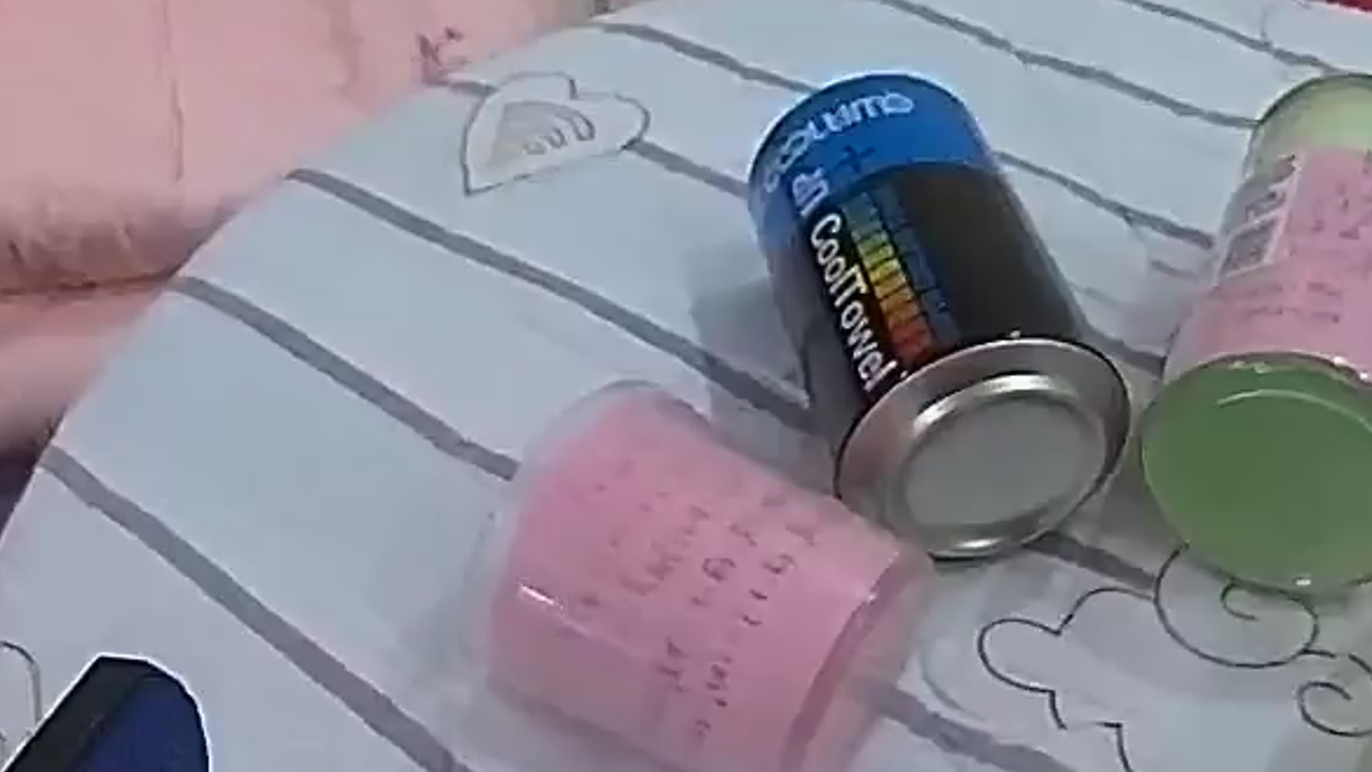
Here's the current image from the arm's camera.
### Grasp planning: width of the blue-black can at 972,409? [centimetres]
~6 centimetres

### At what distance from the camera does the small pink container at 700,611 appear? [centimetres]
~24 centimetres

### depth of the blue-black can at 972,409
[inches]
~11 inches

